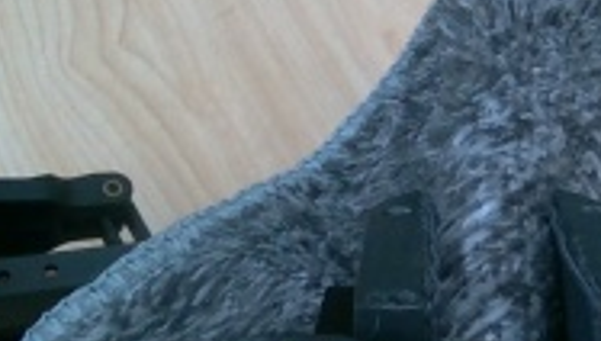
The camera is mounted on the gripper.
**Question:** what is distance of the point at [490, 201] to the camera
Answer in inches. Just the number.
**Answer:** 3.7

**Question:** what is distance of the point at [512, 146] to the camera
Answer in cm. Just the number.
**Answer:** 10.4

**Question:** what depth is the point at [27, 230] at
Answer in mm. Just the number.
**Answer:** 189

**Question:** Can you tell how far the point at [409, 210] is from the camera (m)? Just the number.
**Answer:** 0.095

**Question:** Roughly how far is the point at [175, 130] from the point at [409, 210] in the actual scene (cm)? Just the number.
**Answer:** 23.4

